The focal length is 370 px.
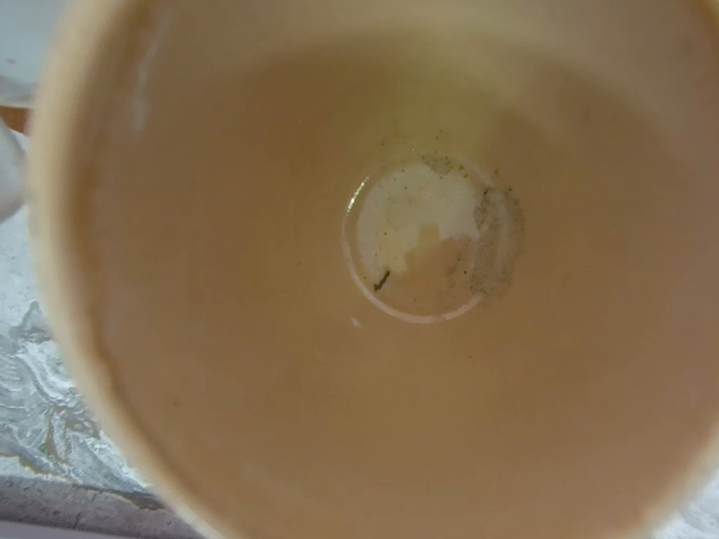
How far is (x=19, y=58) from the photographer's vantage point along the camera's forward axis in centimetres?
9.5

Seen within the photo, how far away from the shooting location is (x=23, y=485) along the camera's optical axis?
0.590ft

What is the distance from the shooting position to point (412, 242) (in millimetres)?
118

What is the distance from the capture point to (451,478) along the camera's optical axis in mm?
62

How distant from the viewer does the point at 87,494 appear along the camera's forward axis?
6.87 inches

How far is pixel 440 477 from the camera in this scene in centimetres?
6.2

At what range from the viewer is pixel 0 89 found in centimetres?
10.0

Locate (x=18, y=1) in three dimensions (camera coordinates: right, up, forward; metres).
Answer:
(-0.066, 0.049, 0.086)

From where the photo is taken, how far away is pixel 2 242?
165 mm

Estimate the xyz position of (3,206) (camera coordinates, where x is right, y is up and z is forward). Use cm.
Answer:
(-7.9, 1.3, 9.8)

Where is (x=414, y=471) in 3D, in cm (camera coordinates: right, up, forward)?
(1.0, -3.4, 6.4)

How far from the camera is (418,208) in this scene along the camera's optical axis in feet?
0.382

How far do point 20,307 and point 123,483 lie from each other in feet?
0.253
